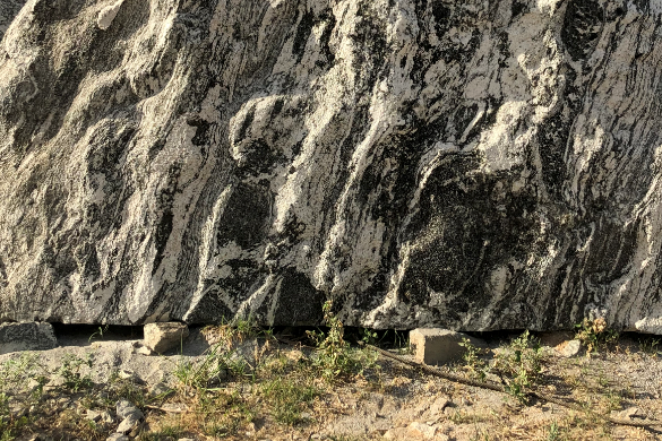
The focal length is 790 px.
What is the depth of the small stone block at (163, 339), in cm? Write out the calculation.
Edges: (143, 335), (188, 335)
Physical size ≈ 17.8 cm
Size in the image = 188 − 143 = 45 px
Depth = focal length × physical size / size in the image = 790 × 17.8 / 45 = 312.5 cm
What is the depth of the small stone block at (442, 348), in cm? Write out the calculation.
Edges: (410, 345), (485, 345)
Physical size ≈ 29.7 cm
Size in the image = 485 − 410 = 75 px
Depth = focal length × physical size / size in the image = 790 × 29.7 / 75 = 312.8 cm
